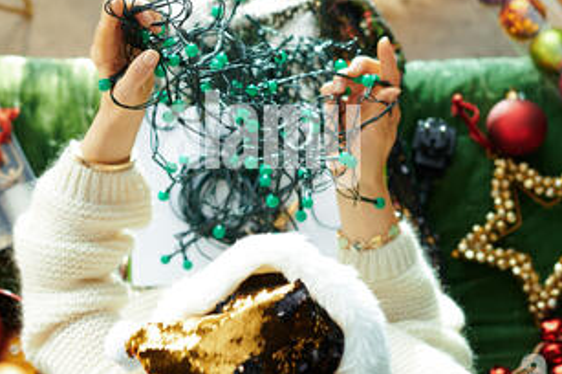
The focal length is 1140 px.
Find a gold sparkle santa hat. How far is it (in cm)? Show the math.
Pixel: (249, 307)
Opposite edges: (107, 340), (381, 329)
Size in pixels = √((381 − 107)² + (340 − 329)²) = 274 px
Actual size ≈ 25.2 cm
Distance from the camera = focal length × actual size ÷ size in pixels = 1140 × 25.2 ÷ 274 = 104.8 cm
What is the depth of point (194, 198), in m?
1.459
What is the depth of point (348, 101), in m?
1.162
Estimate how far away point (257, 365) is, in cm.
102.5
